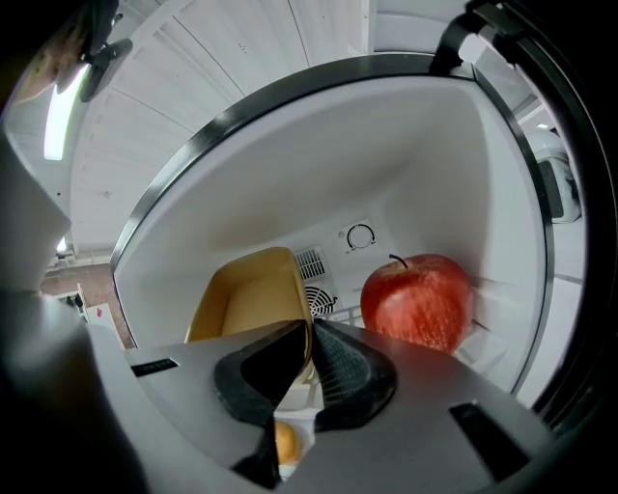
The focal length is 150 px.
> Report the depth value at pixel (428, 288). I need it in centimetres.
6
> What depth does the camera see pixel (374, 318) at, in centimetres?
9
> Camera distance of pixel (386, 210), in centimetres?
21
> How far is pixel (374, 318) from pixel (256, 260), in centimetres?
15
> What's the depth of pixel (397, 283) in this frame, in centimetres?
8
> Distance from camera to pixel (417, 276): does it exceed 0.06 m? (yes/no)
Yes
